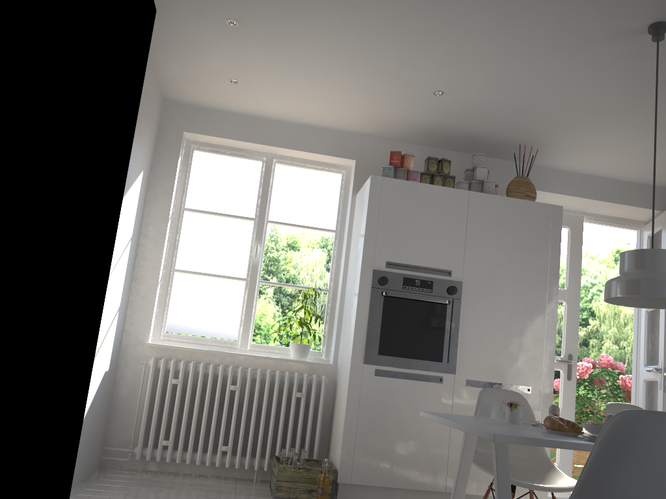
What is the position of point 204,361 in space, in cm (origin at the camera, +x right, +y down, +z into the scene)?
(-89, 62, 399)

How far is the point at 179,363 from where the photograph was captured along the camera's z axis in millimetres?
3858

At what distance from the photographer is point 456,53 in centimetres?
315

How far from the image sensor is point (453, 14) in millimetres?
2813

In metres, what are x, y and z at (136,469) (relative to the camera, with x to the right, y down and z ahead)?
(-1.30, 1.31, 3.81)

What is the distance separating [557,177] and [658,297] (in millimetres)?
2154

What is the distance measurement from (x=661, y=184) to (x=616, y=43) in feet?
7.30

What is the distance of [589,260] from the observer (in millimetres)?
13630

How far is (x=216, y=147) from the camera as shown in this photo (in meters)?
4.37

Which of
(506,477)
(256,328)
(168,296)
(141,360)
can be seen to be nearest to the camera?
(506,477)

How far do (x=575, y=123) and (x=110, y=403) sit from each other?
11.8 feet

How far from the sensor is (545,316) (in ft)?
12.7

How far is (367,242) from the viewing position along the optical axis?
3.76 metres

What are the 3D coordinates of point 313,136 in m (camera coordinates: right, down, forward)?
(-0.14, -1.02, 4.34)

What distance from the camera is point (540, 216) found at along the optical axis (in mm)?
3978

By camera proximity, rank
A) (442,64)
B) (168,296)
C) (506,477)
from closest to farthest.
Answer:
(506,477), (442,64), (168,296)

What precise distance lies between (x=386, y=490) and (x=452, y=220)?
180 centimetres

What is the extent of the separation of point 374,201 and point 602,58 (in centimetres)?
153

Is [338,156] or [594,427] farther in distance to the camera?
[338,156]

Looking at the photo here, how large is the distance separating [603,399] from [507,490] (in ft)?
14.5

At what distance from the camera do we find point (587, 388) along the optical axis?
259 inches

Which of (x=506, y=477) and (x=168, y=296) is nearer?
(x=506, y=477)
